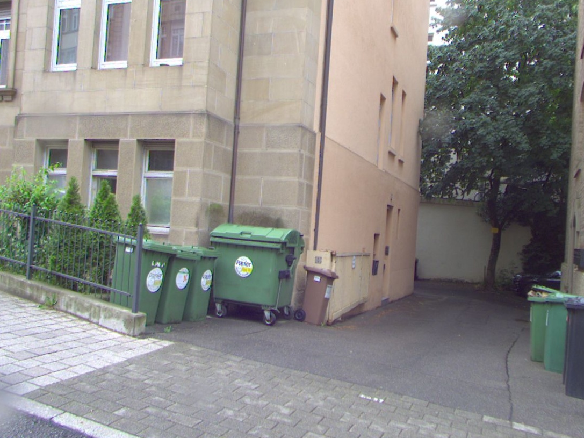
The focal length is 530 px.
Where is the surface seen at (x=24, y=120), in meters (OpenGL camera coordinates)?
(-4.90, 1.74, -9.89)

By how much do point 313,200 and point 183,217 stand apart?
2.38m

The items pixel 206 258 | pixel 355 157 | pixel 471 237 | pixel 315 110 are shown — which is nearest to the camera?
pixel 206 258

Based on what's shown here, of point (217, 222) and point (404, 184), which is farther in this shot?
point (404, 184)

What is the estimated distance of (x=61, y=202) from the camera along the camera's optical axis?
798 cm

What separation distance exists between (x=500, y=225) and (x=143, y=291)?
1904 cm

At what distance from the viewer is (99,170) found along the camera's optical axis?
9.55 metres

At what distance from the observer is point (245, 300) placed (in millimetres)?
8115

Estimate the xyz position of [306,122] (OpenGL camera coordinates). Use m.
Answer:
(0.25, 1.60, -9.21)

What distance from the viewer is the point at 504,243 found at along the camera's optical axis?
2576cm

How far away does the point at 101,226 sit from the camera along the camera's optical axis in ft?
23.3

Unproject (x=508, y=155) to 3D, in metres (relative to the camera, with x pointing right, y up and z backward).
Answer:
(7.70, 2.18, -18.65)

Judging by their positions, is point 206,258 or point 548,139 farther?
point 548,139

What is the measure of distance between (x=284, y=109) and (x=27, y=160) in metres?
4.82

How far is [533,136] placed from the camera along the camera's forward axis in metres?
18.1

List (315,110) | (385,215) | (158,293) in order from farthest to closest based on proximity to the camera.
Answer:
1. (385,215)
2. (315,110)
3. (158,293)

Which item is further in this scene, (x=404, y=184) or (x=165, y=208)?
(x=404, y=184)

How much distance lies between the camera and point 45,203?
780 centimetres

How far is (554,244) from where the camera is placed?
24664 millimetres

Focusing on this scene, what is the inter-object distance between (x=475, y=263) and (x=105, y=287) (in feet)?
75.3

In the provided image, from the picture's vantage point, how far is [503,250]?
25.8m

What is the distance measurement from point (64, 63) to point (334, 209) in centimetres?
598

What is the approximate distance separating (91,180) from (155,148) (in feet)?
4.79
